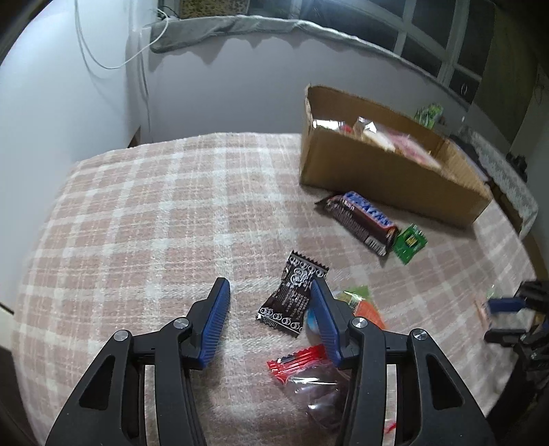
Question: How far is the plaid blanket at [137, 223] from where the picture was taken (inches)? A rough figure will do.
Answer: 6 in

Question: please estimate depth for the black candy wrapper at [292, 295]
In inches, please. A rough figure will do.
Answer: 5 in

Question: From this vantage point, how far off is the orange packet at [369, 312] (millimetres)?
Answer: 110 mm

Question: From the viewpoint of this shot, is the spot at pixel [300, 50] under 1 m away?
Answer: yes

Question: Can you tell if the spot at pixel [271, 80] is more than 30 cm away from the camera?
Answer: yes

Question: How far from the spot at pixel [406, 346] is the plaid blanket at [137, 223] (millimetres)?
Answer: 193 mm

